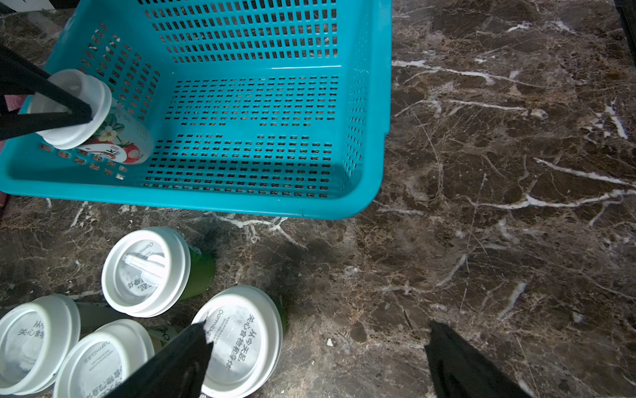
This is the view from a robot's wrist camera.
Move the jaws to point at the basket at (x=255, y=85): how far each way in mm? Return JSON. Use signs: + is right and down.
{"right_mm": -90, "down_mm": -88}
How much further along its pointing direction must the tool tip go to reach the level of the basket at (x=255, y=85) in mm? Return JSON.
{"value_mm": 299}
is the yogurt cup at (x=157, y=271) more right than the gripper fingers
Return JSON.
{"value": false}
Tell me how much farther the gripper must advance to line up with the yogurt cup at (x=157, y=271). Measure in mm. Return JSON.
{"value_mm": 86}
